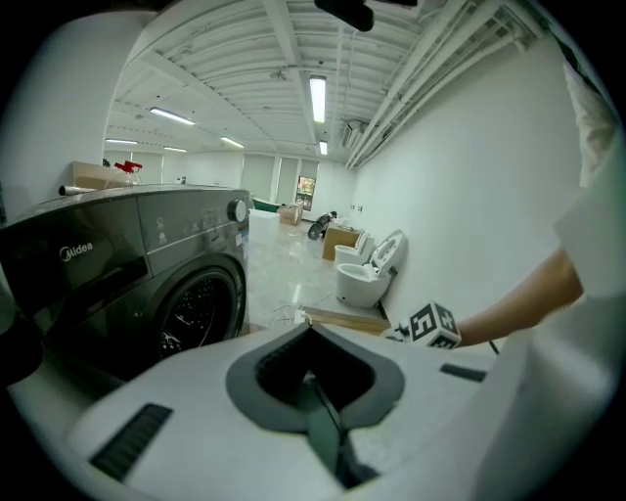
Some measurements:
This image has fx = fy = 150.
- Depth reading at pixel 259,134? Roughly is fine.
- Looks like 3.6 m.
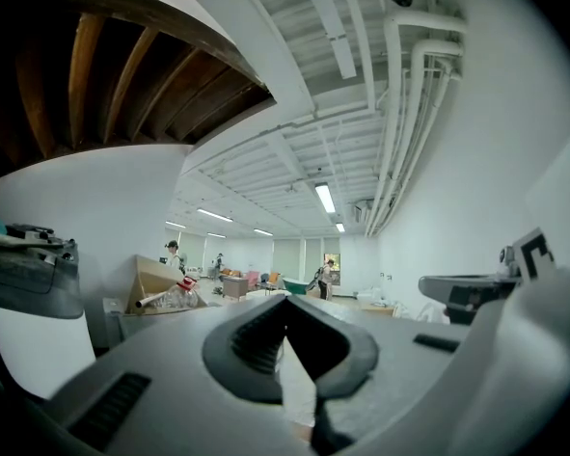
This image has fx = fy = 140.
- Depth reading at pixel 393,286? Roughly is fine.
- Looks like 2.8 m.
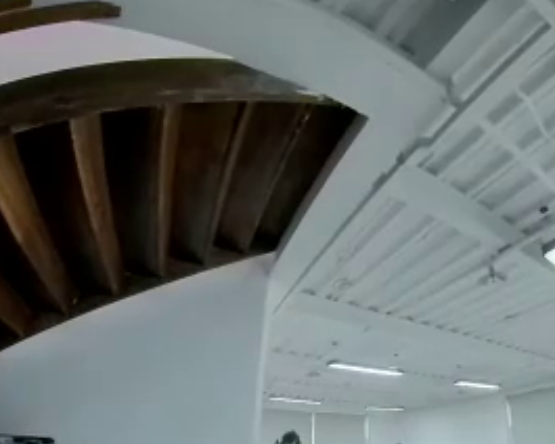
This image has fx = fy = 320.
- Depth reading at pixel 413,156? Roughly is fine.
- Looks like 1.3 m.
